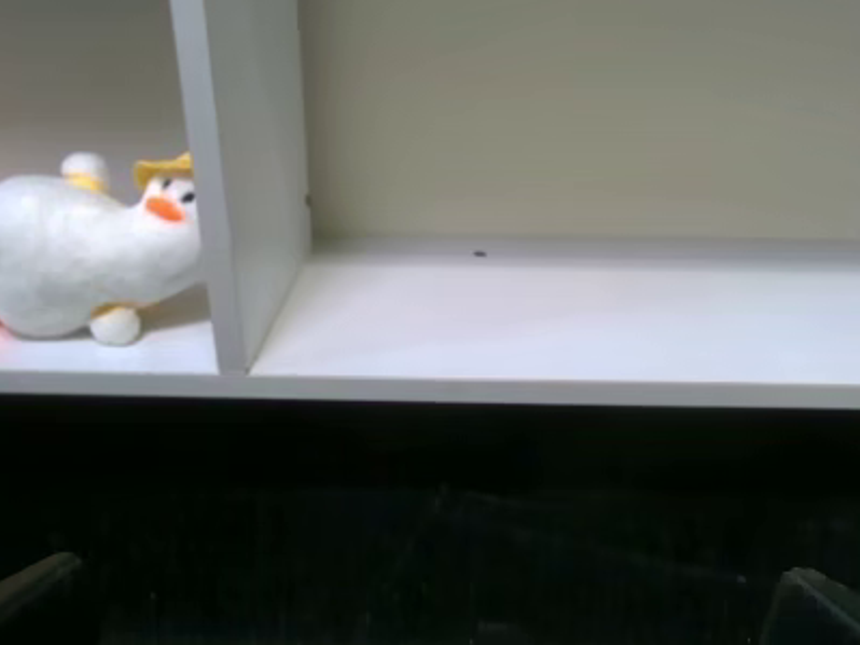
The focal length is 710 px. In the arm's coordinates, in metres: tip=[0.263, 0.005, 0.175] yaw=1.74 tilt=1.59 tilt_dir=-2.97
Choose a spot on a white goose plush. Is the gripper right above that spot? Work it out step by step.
White goose plush: pixel (78, 259)
Spot straight below the gripper: below the picture
Offset right in the picture ≈ -0.165 m
Offset up in the picture ≈ 0.226 m
Picture right, in the arm's axes = (cos(yaw), sin(yaw)) = (cos(1.74), sin(1.74)) = (-0.168, 0.986)
Picture up, in the arm's axes = (-sin(yaw), cos(yaw)) = (-0.986, -0.168)
Move = offset right * picture right + offset up * picture up = -0.165 * (-0.168, 0.986) + 0.226 * (-0.986, -0.168) = (-0.195, -0.201) m
New position = tip + move = (0.263, 0.005) + (-0.195, -0.201) = (0.068, -0.196) m
Length of the move = sqrt((-0.195)^2 + (-0.201)^2) = 0.280 m
Lined up (within 0.02 m)? 0.280 >= 0.02, so no
